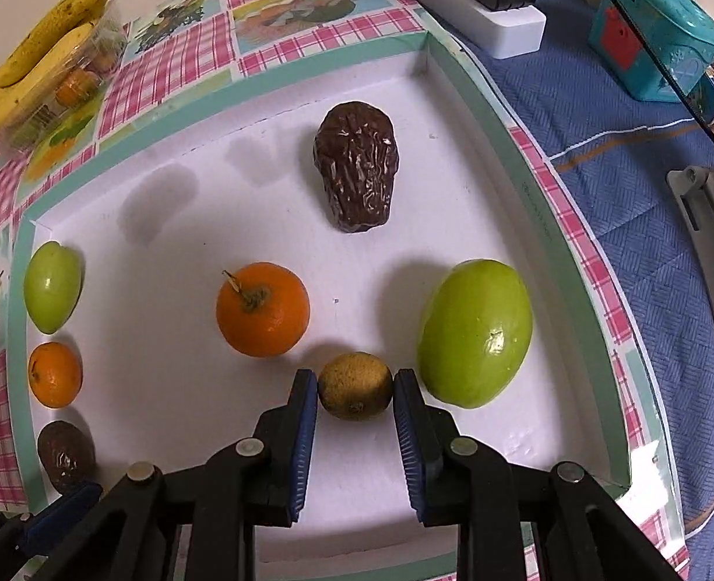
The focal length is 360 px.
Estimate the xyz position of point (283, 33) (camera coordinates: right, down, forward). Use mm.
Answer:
(-50, -178, 198)

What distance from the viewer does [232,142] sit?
180mm

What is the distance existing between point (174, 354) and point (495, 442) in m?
0.15

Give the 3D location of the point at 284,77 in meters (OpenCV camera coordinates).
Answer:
(-0.038, -0.112, 0.162)

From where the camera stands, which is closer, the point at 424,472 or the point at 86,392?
the point at 424,472

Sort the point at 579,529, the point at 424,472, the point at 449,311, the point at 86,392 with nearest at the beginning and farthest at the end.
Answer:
the point at 579,529, the point at 424,472, the point at 449,311, the point at 86,392

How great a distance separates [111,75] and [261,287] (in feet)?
1.00

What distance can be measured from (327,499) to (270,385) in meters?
0.05

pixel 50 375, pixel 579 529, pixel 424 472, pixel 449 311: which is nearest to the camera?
pixel 579 529

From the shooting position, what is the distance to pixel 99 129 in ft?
0.67

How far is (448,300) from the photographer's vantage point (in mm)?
109

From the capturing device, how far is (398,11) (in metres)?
0.19

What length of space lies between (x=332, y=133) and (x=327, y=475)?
0.14 m

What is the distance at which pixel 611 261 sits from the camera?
0.14m

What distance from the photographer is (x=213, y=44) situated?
0.21 m

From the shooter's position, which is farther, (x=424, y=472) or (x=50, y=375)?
(x=50, y=375)

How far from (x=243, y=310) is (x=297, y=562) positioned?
0.11 m

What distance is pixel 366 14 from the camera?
193mm

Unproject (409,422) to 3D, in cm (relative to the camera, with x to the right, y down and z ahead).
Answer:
(1.4, 3.5, 9.1)

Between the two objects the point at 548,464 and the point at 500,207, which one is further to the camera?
the point at 500,207

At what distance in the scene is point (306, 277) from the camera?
152 mm

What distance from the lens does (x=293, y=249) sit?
6.16 inches

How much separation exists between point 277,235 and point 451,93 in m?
0.11
